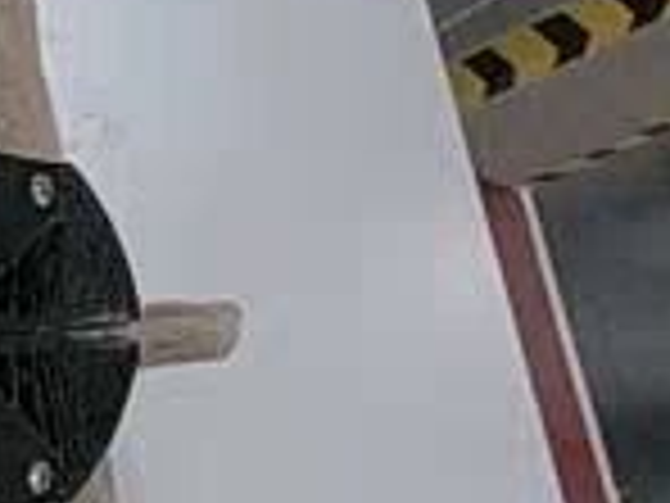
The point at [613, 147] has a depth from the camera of 285 cm.
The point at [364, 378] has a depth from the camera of 41 cm.
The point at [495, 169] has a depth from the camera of 286 cm.
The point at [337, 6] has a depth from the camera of 51 cm.
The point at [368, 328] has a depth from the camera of 43 cm.
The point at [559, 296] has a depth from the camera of 332 cm.
